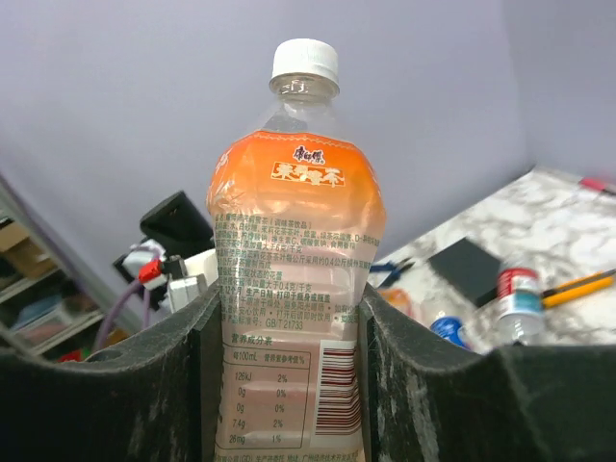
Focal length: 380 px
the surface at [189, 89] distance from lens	690 mm
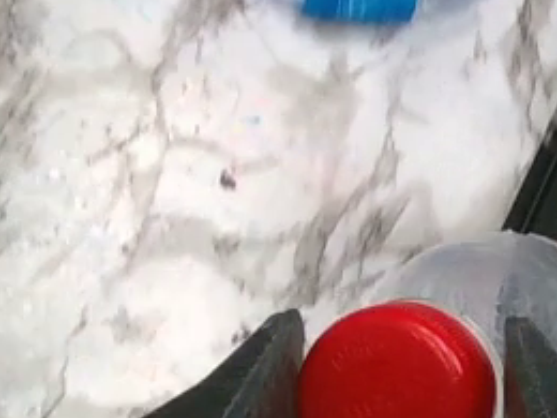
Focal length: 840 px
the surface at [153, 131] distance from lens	432 mm
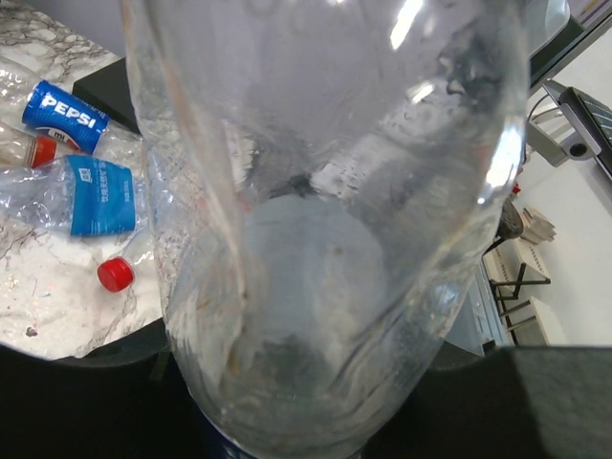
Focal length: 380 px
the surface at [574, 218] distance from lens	2267 mm
